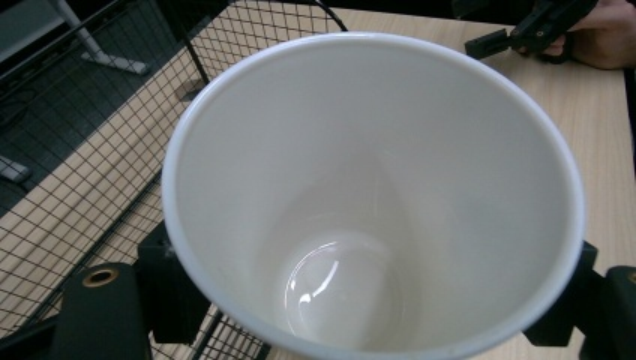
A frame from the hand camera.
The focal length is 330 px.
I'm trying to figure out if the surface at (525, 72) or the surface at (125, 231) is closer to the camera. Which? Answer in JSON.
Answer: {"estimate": "surface at (125, 231)"}
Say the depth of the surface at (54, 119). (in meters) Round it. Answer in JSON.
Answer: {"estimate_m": 1.59}
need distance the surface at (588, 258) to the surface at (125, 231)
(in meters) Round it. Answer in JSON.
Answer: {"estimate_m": 0.37}
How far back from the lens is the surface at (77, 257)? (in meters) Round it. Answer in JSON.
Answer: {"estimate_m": 0.32}
